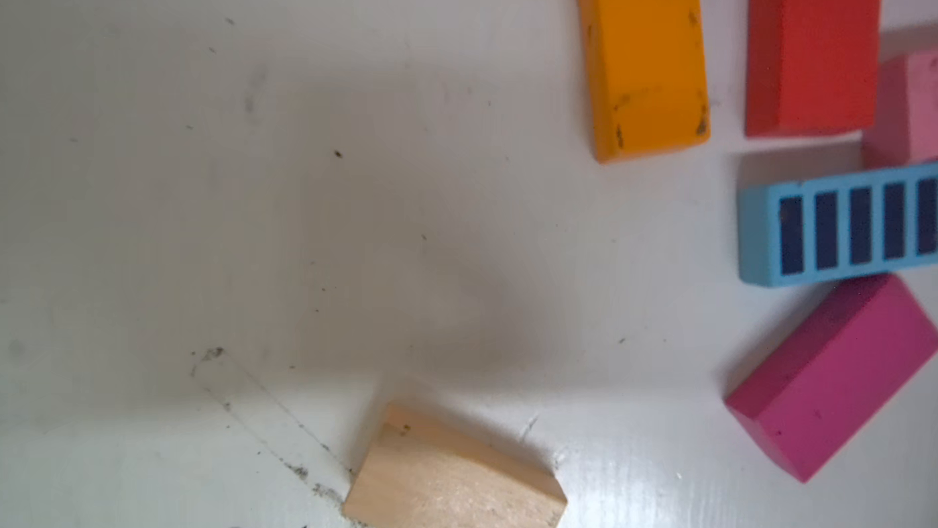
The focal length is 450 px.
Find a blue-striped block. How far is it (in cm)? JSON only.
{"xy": [843, 223], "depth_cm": 13.0}
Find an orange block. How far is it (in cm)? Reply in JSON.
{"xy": [645, 32], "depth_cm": 11.8}
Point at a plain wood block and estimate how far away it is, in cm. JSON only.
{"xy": [454, 498], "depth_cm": 12.6}
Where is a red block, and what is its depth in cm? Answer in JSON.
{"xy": [816, 14], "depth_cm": 12.2}
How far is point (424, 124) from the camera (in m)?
0.128
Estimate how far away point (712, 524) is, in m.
0.151
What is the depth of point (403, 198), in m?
0.129
